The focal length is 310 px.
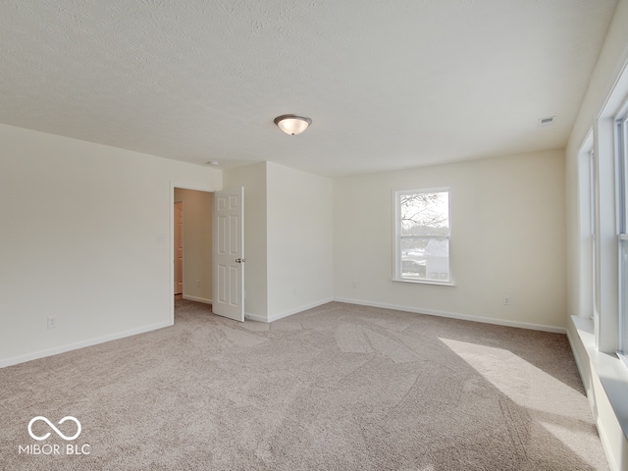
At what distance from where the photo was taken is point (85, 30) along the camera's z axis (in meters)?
1.73

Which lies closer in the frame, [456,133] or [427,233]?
[456,133]

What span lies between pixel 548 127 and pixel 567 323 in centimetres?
245

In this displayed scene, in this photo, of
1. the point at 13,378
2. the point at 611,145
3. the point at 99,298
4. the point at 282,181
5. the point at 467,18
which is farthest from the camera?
the point at 282,181

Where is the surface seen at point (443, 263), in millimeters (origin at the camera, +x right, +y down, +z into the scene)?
(2080, 451, 5059)

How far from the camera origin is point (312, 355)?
11.0ft

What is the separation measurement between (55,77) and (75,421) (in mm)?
2417

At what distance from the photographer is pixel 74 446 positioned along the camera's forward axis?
1.93 metres

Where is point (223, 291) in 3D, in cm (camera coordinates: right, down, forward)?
(-145, 90, 502)

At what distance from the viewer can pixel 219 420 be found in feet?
7.20

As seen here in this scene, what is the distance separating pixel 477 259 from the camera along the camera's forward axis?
4734 millimetres

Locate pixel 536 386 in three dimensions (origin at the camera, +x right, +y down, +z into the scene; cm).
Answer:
(189, 128, 266)

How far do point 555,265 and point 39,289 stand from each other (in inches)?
244

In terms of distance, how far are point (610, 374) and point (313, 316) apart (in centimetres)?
363

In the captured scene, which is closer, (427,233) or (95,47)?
(95,47)

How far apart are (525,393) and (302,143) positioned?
3298mm

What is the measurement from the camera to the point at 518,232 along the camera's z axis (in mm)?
4410

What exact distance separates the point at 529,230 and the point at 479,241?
0.64m

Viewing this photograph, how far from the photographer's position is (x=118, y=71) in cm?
214

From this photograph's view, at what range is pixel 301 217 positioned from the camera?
5.41m

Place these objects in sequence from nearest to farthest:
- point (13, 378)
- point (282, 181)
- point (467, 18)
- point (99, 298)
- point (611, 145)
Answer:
point (467, 18) → point (611, 145) → point (13, 378) → point (99, 298) → point (282, 181)

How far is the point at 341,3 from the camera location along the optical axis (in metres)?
1.55

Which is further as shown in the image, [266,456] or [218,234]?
[218,234]
